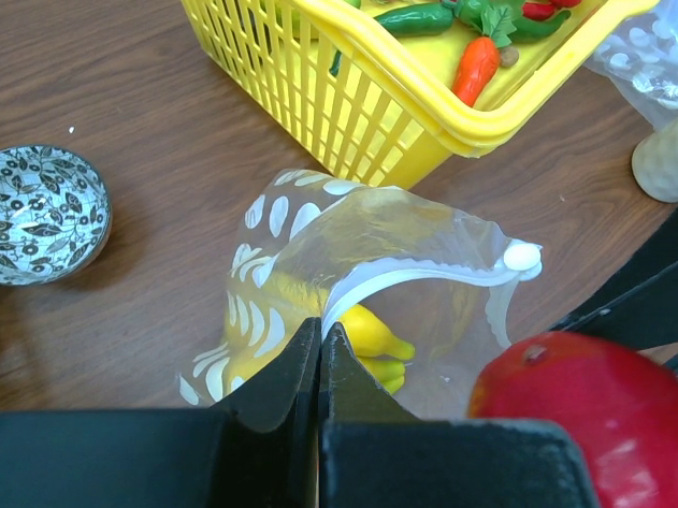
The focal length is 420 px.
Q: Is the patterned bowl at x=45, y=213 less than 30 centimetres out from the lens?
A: No.
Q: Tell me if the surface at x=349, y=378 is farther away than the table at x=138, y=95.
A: No.
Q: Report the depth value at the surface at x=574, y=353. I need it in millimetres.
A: 119 millimetres.
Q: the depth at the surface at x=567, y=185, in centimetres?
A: 46.5 centimetres.
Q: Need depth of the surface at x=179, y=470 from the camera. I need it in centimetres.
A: 3.2 centimetres.
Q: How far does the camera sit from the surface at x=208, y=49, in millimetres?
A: 410 millimetres.
